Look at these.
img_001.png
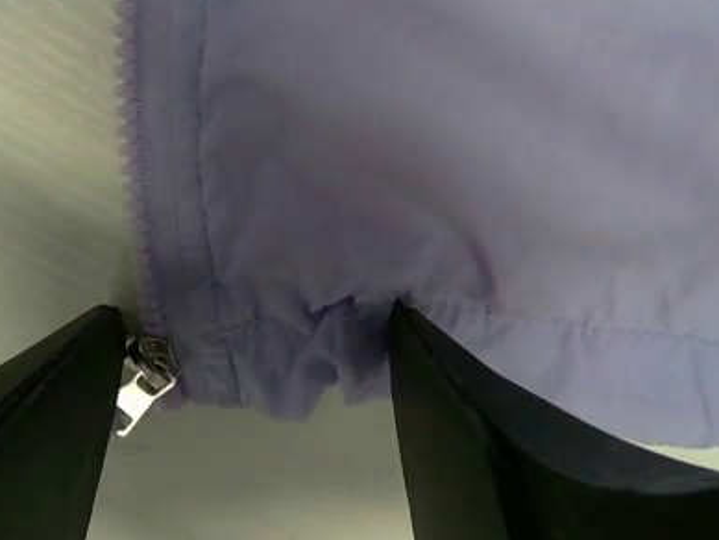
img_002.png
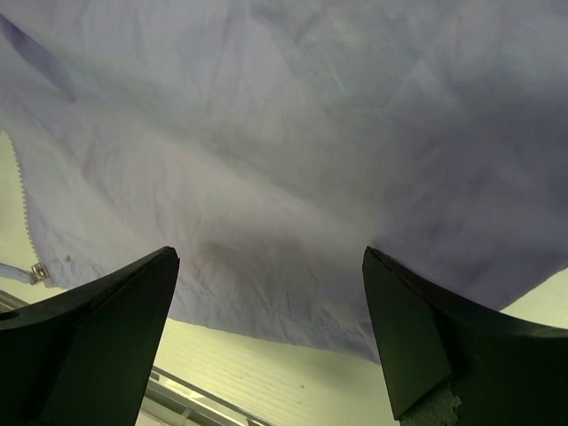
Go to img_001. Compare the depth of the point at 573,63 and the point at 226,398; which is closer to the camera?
The point at 573,63.
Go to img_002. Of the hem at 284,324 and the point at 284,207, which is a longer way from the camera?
The hem at 284,324.
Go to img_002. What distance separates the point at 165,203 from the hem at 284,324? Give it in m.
0.095 m.
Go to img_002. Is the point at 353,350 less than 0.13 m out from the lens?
Nope.
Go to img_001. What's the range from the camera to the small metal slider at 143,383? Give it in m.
0.148 m.
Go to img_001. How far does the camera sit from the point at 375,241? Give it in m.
0.139 m.
